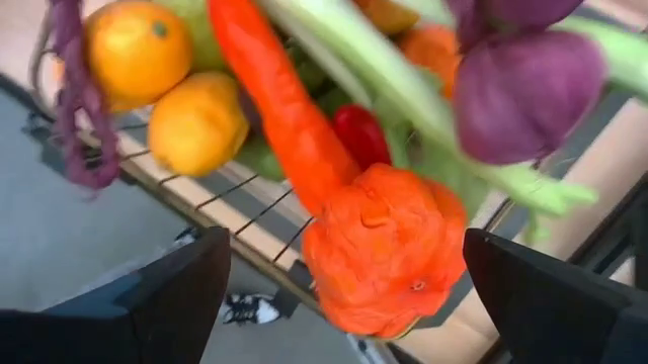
Depth aside, aligning with the orange carrot near x=318, y=163 needs a move of 0.5 in to the left and 0.3 in up.
The planar move that aligns the end effector with the red pepper near x=356, y=126 is 0.3 in to the right and 0.9 in up.
The along-axis distance from the fingertips to the red pepper near x=356, y=126 works out to 3.1 in.
Ignoring sideways offset, the orange carrot near x=318, y=163 is ahead of the fingertips along the tool axis by 2.4 in.
